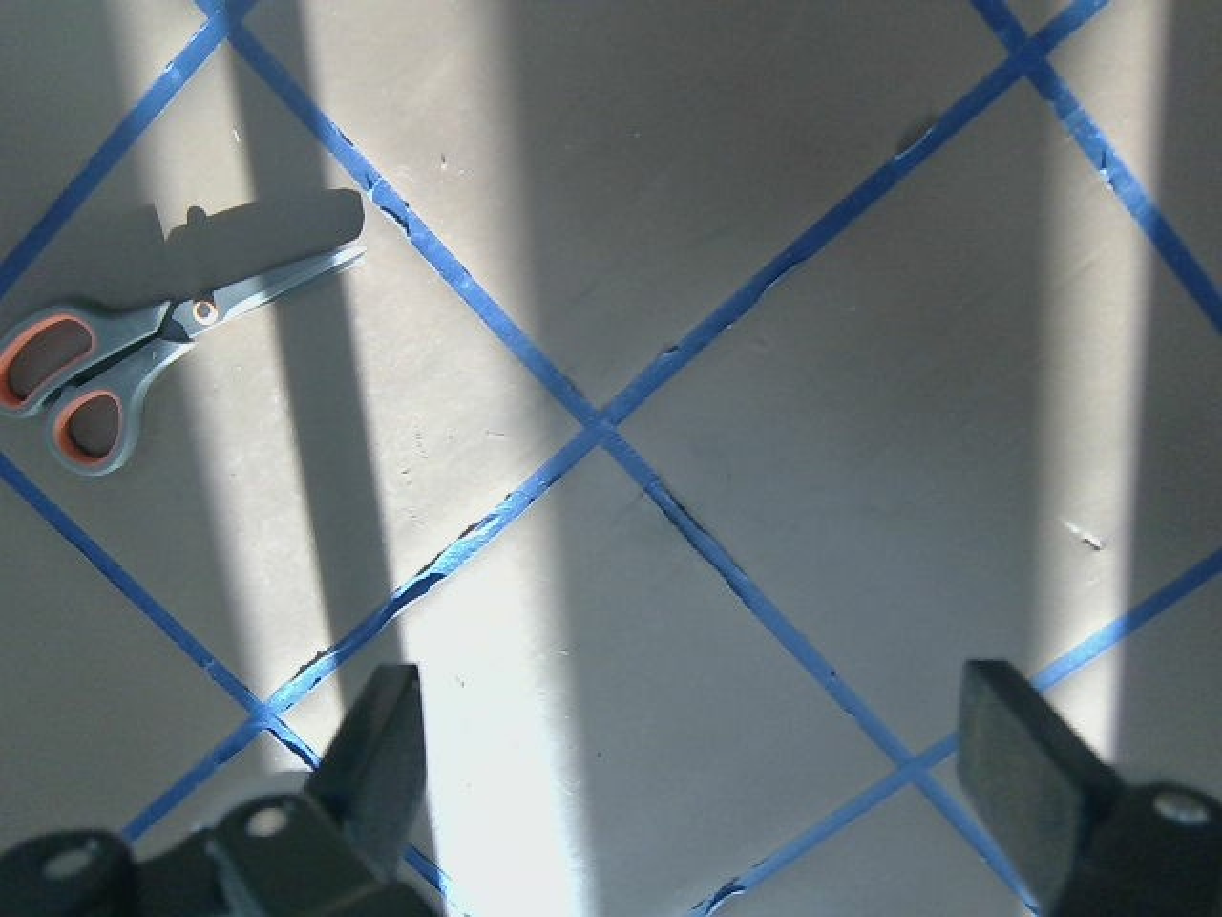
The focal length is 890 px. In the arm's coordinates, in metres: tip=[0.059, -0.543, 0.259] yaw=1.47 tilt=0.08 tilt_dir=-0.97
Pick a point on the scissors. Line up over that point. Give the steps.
Scissors: pixel (86, 363)
Where the gripper would land: (699, 397)
Gap right in the image ≈ -0.279 m
Gap up in the image ≈ 0.021 m
Image right, in the arm's axes = (cos(yaw), sin(yaw)) = (cos(1.47), sin(1.47)) = (0.101, 0.995)
Image up, in the arm's axes = (-sin(yaw), cos(yaw)) = (-0.995, 0.101)
Move = gap right × image right + gap up × image up = -0.279 × (0.101, 0.995) + 0.021 × (-0.995, 0.101) = (-0.049, -0.275) m
New position = tip + move = (0.059, -0.543) + (-0.049, -0.275) = (0.010, -0.818) m
Length of the move = √((-0.049)² + (-0.275)²) = 0.279 m
Lined up before moving (within 0.02 m)? 0.279 ≥ 0.02, so no
